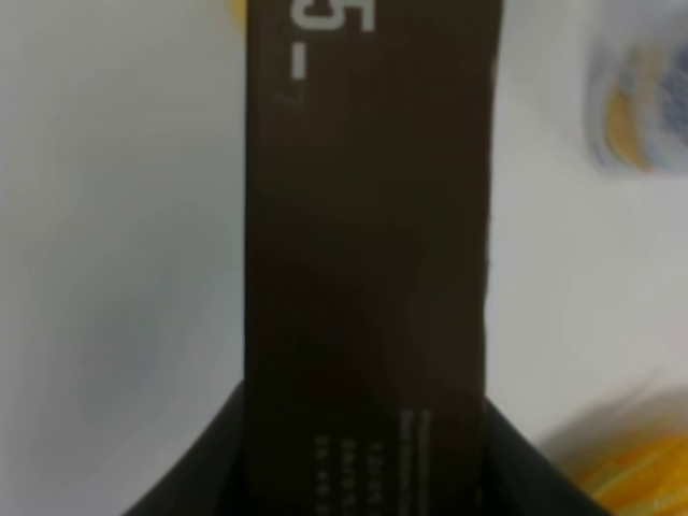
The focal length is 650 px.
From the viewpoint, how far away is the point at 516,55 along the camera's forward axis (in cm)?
31.8

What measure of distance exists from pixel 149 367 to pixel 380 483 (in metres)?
0.273

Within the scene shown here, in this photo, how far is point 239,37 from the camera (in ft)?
1.057

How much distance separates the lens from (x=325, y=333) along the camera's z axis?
0.083 m

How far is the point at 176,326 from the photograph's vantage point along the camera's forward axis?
333mm

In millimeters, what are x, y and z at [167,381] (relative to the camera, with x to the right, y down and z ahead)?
(-90, 61, 336)

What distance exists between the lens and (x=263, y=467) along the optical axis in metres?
0.084

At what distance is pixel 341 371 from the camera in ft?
0.273

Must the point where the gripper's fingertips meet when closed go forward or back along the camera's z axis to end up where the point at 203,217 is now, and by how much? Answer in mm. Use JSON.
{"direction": "forward", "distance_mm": 209}

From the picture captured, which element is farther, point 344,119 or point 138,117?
point 138,117

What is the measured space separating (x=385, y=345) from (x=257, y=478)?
24 millimetres

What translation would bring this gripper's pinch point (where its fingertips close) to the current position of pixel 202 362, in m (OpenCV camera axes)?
(-0.076, 0.021, 0.215)

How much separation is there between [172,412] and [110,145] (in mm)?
139

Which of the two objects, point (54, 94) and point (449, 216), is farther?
point (54, 94)

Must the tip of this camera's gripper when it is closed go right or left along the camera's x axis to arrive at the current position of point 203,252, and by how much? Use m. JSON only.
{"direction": "left", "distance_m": 0.075}

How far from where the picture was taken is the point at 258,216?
0.082 metres

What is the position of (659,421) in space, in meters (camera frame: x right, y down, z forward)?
(0.048, 0.024, 0.099)

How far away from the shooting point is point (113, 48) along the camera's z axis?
1.060 feet

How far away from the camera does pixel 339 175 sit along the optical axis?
3.21 inches

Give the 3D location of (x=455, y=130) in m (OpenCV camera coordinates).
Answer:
(0.014, -0.016, 0.081)

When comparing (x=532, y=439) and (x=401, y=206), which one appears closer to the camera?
(x=401, y=206)

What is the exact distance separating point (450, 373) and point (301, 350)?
0.064ft

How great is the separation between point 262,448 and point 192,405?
10.49 inches

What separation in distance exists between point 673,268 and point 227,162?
229mm

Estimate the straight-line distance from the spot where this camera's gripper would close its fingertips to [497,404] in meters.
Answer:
0.230
